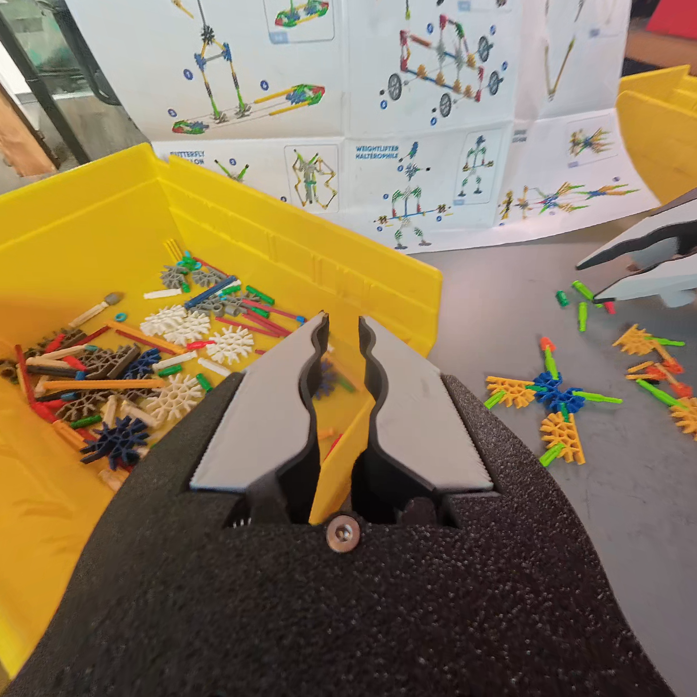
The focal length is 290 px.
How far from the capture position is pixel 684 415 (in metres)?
0.232

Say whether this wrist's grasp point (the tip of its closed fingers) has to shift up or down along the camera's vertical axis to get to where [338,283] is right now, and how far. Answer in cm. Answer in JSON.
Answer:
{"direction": "up", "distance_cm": 3.5}

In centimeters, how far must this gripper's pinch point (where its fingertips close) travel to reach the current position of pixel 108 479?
18.7

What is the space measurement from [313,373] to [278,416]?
0.025m

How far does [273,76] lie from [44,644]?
0.337 m

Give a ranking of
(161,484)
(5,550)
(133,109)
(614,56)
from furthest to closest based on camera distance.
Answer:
1. (614,56)
2. (133,109)
3. (5,550)
4. (161,484)

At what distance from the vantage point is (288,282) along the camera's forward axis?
256mm

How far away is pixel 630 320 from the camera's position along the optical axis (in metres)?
0.294

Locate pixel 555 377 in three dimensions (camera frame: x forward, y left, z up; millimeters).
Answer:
(245, -174, -25)

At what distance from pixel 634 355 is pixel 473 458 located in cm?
30.8

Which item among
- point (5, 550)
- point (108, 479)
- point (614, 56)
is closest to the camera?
point (5, 550)

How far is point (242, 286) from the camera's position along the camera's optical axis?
0.300 m

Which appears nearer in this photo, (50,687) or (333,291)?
(50,687)

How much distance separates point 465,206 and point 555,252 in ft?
0.398

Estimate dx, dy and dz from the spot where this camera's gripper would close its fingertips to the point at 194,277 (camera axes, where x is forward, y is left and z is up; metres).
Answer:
(0.143, 0.156, 0.057)

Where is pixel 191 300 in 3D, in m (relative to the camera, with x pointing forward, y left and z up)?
(0.269, 0.145, 0.044)

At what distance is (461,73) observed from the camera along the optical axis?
10.92 inches

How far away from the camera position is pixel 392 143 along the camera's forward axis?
0.987 ft

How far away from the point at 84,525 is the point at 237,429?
5.09 inches

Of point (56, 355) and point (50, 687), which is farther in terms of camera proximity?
point (56, 355)

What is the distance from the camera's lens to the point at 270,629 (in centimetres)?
4.1

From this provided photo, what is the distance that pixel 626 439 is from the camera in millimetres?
225

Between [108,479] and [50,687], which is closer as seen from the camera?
[50,687]

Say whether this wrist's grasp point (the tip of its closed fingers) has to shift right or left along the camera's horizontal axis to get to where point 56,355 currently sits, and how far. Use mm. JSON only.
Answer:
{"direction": "left", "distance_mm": 235}

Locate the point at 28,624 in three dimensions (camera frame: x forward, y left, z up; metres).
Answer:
(0.085, 0.093, -0.080)

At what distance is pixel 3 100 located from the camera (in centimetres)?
145.0

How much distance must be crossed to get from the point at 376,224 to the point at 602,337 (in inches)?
10.39
